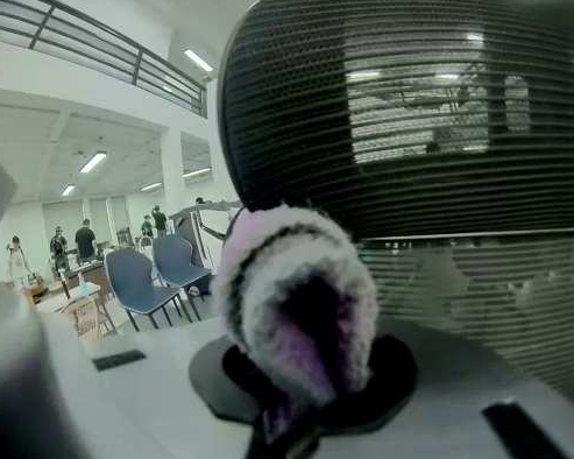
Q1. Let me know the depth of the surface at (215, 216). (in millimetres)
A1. ~1988 mm

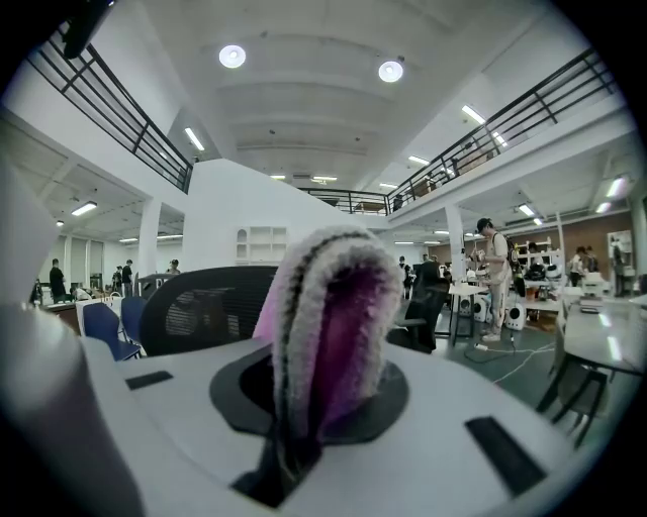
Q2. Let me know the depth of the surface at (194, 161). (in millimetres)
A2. ~2795 mm

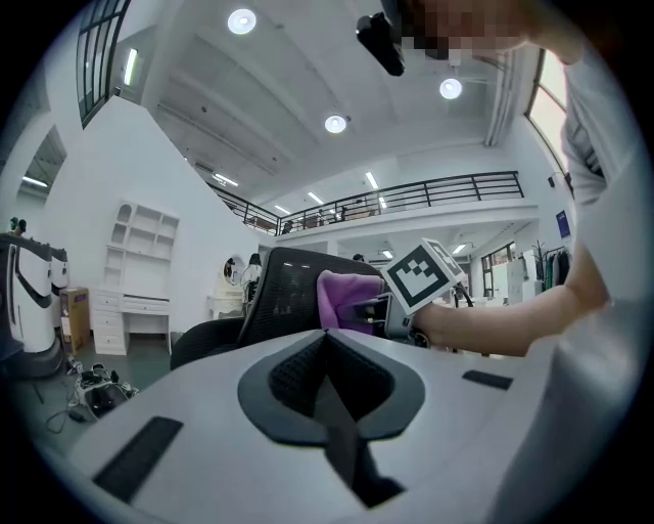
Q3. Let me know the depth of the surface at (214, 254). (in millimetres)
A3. ~2392 mm

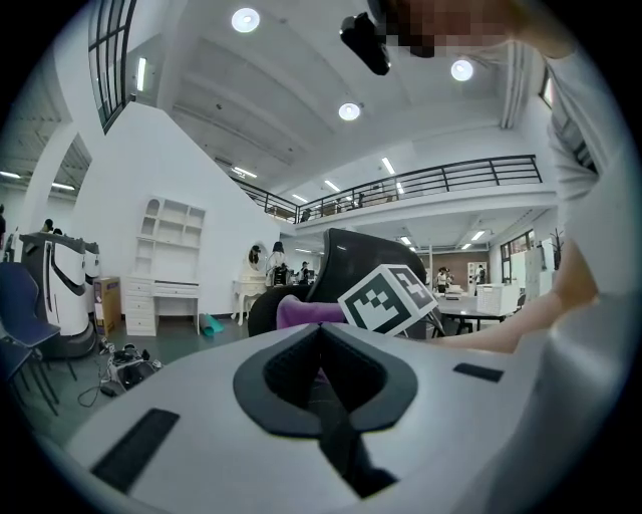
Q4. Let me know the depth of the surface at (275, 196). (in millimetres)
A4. ~5060 mm

